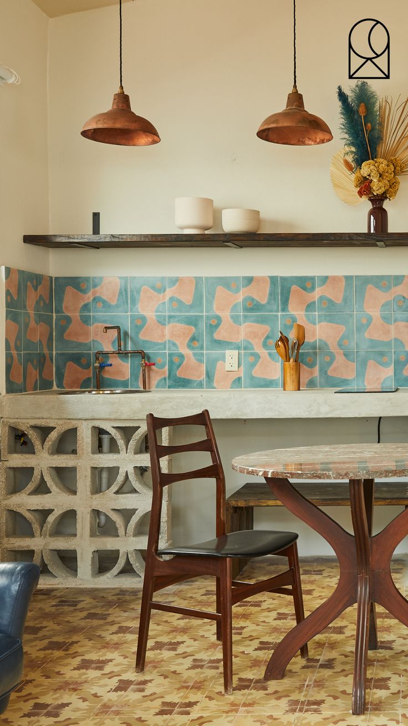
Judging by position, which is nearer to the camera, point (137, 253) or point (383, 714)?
point (383, 714)

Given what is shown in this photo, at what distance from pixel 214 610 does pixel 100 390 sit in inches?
60.6

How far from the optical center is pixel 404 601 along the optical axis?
2680 millimetres

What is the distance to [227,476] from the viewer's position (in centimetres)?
455

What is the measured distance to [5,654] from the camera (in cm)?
210

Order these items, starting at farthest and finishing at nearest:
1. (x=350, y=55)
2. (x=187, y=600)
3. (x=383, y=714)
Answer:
(x=350, y=55) > (x=187, y=600) > (x=383, y=714)

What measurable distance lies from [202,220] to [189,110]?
2.37 feet

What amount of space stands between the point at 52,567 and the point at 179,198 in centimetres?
212

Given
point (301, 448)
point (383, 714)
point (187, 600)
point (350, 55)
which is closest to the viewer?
point (383, 714)

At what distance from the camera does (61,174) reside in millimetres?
4691

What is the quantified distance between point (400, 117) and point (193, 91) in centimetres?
121

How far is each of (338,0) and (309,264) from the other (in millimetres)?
1529

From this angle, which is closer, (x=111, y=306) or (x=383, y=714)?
(x=383, y=714)

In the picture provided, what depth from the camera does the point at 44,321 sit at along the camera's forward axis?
459 centimetres

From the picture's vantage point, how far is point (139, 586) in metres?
4.00

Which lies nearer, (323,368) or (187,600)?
(187,600)

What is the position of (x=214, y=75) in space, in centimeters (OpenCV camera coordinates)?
(6, -169, 457)

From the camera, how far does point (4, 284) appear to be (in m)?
4.03

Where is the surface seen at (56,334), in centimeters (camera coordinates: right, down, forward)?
(-89, -17, 471)

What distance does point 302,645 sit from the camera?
9.11 ft

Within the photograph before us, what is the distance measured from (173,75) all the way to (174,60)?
0.08 meters

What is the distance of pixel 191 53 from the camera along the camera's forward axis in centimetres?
458

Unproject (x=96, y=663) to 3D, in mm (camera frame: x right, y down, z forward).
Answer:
(-411, 1144, 2963)
